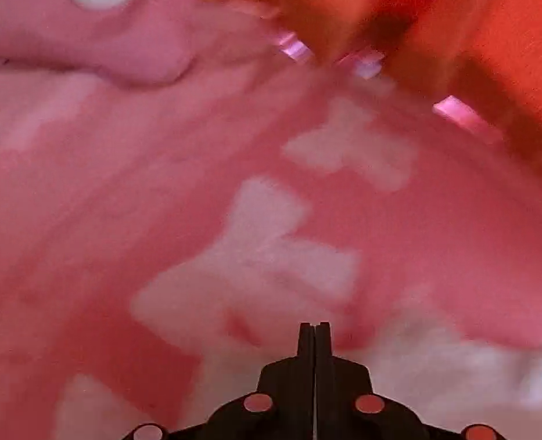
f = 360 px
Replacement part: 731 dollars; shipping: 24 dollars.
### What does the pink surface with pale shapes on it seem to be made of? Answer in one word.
Fabric

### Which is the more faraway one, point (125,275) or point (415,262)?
Point (415,262) is the farther one.

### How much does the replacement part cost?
731 dollars

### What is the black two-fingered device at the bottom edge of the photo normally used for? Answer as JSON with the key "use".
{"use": "gripping and holding objects"}

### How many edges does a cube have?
A cube has 12 edges.

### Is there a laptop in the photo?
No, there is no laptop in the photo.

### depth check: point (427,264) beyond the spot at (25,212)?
Yep.

